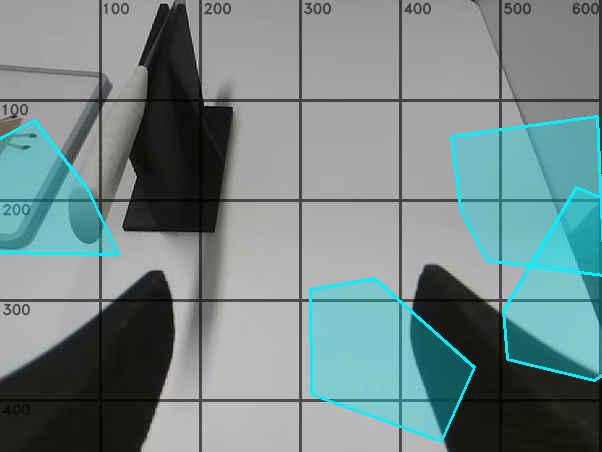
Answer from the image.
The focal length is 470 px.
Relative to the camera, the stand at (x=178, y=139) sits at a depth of 399 mm.
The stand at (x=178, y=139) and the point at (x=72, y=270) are 138 mm apart.
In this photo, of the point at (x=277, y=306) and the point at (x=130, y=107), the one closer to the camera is the point at (x=130, y=107).
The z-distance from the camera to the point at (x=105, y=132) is 272 mm.
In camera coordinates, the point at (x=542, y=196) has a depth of 447 mm.
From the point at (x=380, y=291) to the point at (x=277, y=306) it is 85 mm.
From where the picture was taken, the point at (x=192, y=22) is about 588 mm away.
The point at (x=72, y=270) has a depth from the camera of 390 mm.
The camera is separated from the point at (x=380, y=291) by 387 mm.
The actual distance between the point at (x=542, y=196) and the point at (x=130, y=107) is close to 370 mm.
